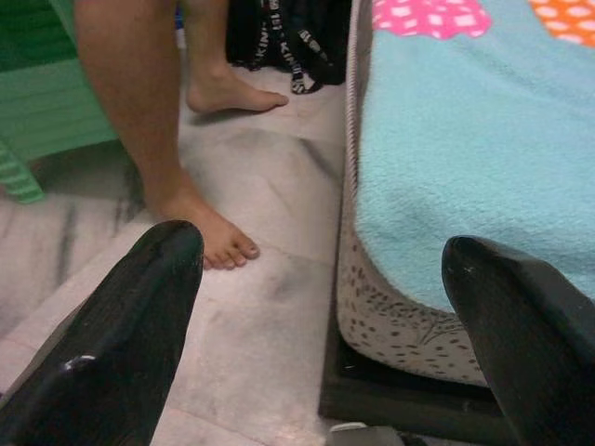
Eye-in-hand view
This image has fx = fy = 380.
Query: How far from the camera would you say the spot at pixel 354,351 is?
Result: about 14.1 in
Query: Which object lies further away from the lens, the spot at pixel 442,176 or the spot at pixel 319,71?
Result: the spot at pixel 319,71
Query: Compare the spot at pixel 297,210 with the spot at pixel 237,312: which one is closer to the camera?
Result: the spot at pixel 237,312
Query: What depth does the camera see the spot at pixel 114,195 at?
Result: about 33.1 in
Query: Measure the spot at pixel 114,195 to the spot at pixel 295,70, straight line.
Result: about 23.5 in
Query: Find out if the spot at pixel 295,70 is farther than 90 in from the camera
(yes/no)
Result: no
